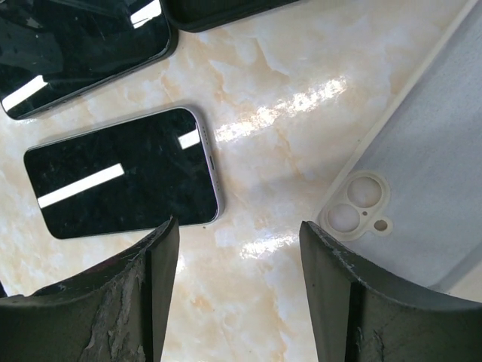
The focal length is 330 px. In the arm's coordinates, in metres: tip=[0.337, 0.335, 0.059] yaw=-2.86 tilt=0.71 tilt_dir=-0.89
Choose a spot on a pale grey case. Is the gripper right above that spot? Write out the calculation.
Pale grey case: pixel (456, 144)
Going straight down, the gripper lands at: (264, 203)
Offset right in the picture ≈ 0.091 m
Offset up in the picture ≈ 0.038 m
Picture right, in the arm's axes = (cos(yaw), sin(yaw)) = (cos(-2.86), sin(-2.86)) = (-0.961, -0.278)
Picture up, in the arm's axes = (-sin(yaw), cos(yaw)) = (0.278, -0.961)
Move = offset right · picture right + offset up · picture up = 0.091 · (-0.961, -0.278) + 0.038 · (0.278, -0.961) = (-0.077, -0.062) m
New position = tip + move = (0.337, 0.335) + (-0.077, -0.062) = (0.260, 0.273) m
Length of the move = √((-0.077)² + (-0.062)²) = 0.099 m
Lined up (within 0.02 m)? 0.099 ≥ 0.02, so no
